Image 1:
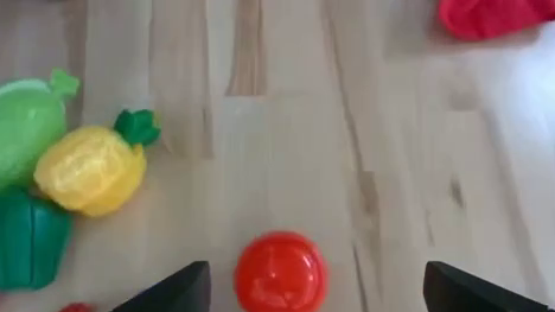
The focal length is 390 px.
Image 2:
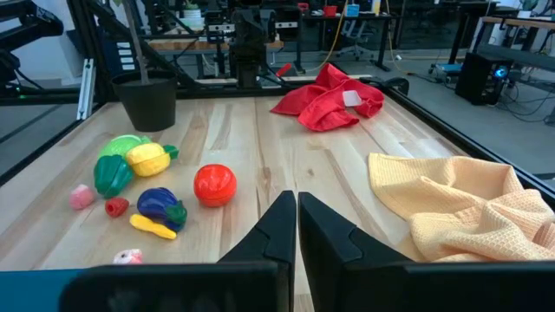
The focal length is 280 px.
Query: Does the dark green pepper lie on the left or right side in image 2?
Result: left
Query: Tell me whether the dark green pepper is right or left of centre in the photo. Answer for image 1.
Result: left
